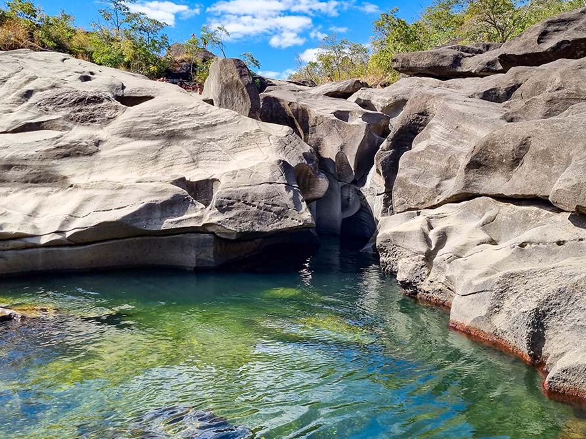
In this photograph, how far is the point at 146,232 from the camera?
1077 centimetres

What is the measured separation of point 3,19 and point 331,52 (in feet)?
58.4

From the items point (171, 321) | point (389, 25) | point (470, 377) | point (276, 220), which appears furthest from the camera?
point (389, 25)

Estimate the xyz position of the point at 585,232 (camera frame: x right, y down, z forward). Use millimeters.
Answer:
(4023, 181, 7176)

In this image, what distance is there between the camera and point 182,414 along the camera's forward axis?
532cm

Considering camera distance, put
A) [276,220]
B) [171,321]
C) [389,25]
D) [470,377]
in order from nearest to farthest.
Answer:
[470,377], [171,321], [276,220], [389,25]

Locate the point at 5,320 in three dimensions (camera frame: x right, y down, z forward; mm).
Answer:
(-4230, 1487, 7753)

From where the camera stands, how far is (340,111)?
16330 millimetres

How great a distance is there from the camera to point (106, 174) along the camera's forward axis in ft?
37.3

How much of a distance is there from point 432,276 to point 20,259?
7.94m

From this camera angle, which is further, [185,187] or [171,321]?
[185,187]

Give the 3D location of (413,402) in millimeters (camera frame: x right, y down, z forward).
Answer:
(1304, 1973, 5655)

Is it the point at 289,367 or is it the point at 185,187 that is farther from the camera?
the point at 185,187

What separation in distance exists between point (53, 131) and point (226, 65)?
5.12m

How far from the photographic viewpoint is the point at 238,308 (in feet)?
29.6

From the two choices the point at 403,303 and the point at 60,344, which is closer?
the point at 60,344

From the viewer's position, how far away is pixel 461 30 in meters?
25.6

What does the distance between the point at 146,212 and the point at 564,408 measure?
7959 millimetres

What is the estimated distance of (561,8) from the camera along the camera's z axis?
24823mm

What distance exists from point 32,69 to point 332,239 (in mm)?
9540

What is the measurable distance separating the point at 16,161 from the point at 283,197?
5.70 metres

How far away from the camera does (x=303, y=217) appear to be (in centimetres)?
1080

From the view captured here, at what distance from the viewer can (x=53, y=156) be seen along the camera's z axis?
1145 cm
